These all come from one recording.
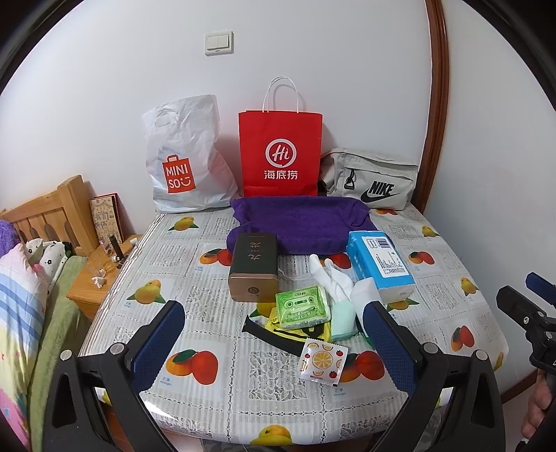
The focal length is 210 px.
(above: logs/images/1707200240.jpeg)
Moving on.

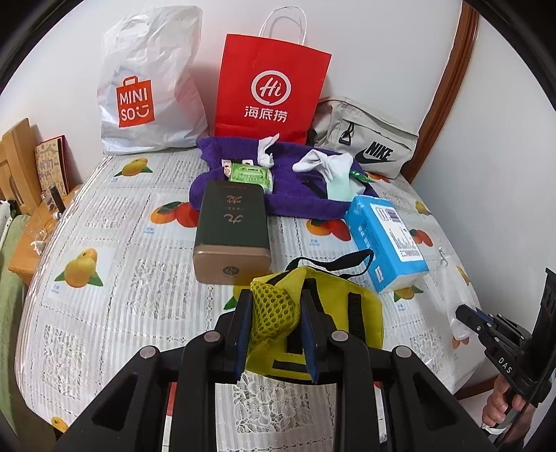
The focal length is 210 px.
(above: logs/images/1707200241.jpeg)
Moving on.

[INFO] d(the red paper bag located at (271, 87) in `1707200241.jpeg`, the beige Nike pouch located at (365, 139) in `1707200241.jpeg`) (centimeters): 27.0
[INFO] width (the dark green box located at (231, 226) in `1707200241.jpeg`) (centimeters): 7.6
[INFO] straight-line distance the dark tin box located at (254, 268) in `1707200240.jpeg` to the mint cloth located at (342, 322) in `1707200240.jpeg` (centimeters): 16.1
